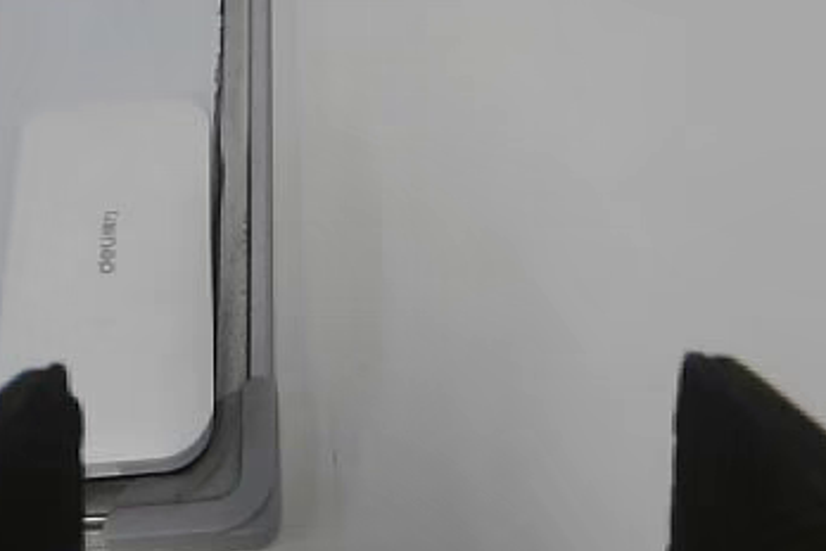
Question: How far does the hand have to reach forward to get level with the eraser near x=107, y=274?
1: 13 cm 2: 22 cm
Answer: 2

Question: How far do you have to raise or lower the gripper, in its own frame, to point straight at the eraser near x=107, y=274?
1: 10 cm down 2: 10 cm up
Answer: 1

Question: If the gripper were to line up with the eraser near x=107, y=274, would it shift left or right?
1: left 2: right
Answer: 1

